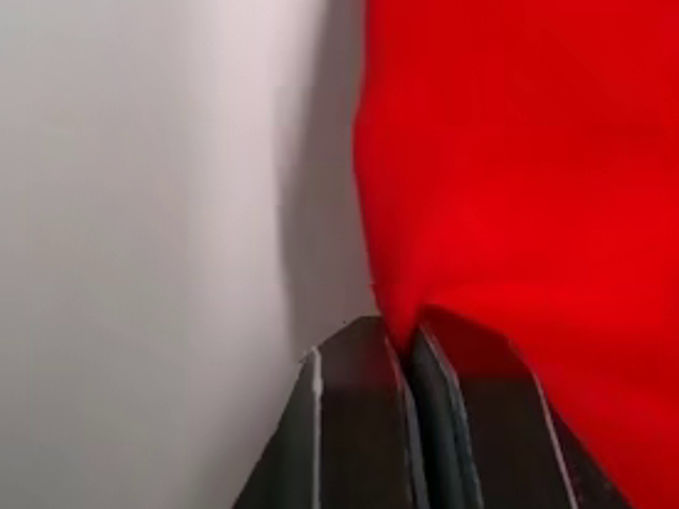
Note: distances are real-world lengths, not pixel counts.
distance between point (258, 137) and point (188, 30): 2 centimetres
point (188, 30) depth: 12 centimetres
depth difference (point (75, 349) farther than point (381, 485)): 4 centimetres
